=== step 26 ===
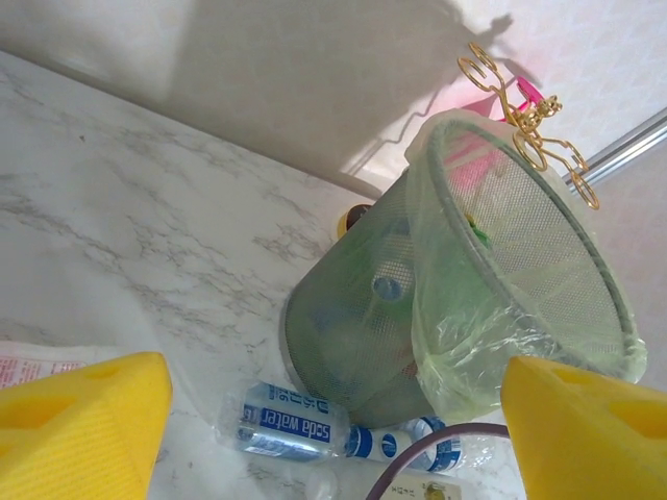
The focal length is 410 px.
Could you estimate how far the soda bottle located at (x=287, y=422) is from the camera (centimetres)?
About 37.4 cm from the camera.
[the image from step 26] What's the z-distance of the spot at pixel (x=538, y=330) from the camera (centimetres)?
Roughly 25.3 cm from the viewpoint.
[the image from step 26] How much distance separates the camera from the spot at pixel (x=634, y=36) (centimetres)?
The camera is 57.1 cm from the spot at pixel (x=634, y=36).
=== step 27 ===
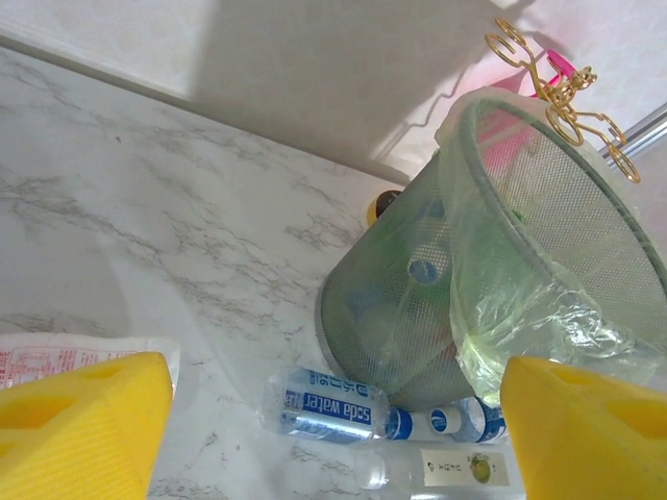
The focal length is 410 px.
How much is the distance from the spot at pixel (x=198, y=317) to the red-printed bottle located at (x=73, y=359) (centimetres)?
The distance is about 13.7 cm.
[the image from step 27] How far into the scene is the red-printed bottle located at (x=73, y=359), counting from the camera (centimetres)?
I'd estimate 29.6 cm.
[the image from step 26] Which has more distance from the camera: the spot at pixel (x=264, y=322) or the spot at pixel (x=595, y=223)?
The spot at pixel (x=595, y=223), it's more distant.
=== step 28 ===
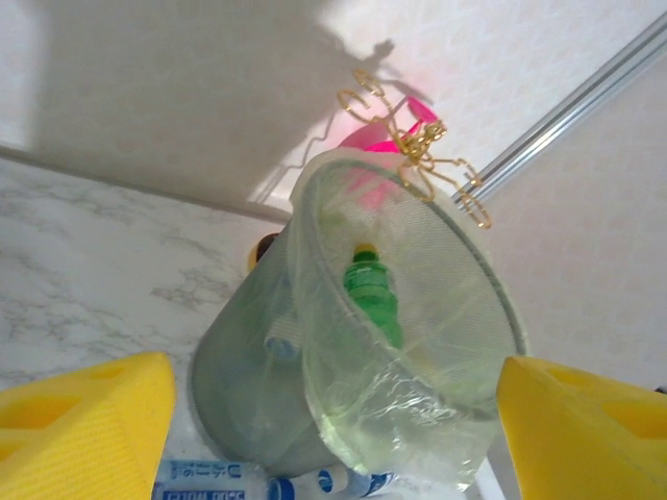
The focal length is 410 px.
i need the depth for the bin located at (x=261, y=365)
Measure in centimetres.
I'd estimate 35.4 cm.
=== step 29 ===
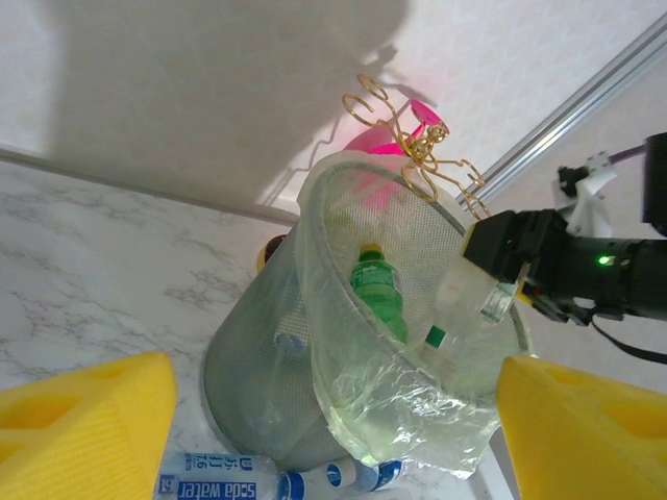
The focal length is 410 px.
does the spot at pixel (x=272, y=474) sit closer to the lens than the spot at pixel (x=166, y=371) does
No.
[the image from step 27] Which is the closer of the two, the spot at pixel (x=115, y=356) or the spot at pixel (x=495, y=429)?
That would be the spot at pixel (x=115, y=356).
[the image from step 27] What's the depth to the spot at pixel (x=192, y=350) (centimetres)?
Around 40.1 cm.
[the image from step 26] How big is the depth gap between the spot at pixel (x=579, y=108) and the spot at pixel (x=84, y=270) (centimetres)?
27.8 cm more distance.
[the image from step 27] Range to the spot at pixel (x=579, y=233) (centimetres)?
45.3 cm, roughly.
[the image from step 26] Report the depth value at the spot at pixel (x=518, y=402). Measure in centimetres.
Roughly 8.7 cm from the viewpoint.
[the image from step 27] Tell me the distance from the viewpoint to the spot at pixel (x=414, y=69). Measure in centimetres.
Somewhere near 58.6 cm.
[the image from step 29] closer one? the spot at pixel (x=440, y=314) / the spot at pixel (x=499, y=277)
The spot at pixel (x=499, y=277), by the look of it.
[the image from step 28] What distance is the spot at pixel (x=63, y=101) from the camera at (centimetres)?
The spot at pixel (x=63, y=101) sits about 47.3 cm away.
